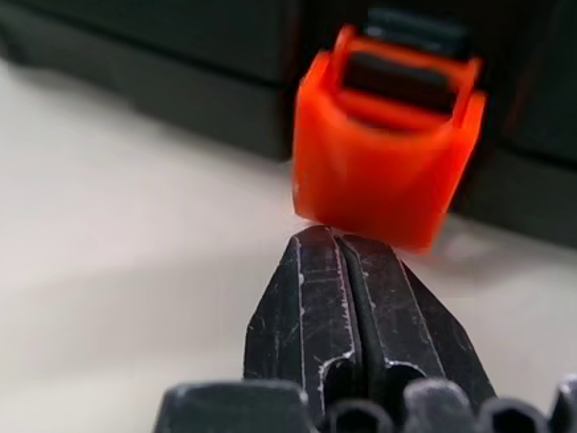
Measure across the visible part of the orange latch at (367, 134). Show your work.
True span ~ 2.7 cm
Edges: (294, 116), (468, 161)
Span in the image = sqrt((468 - 294)**2 + (161 - 116)**2) = 180 px
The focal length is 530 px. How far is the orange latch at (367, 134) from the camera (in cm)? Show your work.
Depth = focal length * true span / span in the image = 530 * 2.7 / 180 = 8.0 cm
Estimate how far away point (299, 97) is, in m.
0.079
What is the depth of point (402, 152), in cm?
7.7
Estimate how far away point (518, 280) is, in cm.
10.5
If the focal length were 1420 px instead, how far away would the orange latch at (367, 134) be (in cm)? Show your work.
Depth = focal length * true span / span in the image = 1420 * 2.7 / 180 = 21.3 cm
